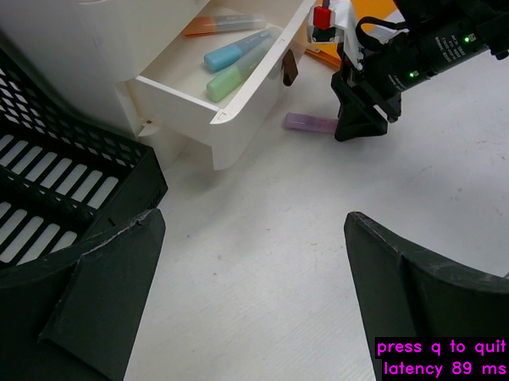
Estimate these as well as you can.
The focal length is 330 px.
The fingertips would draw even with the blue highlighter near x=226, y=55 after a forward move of 11 in.
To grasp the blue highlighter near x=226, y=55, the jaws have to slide left.
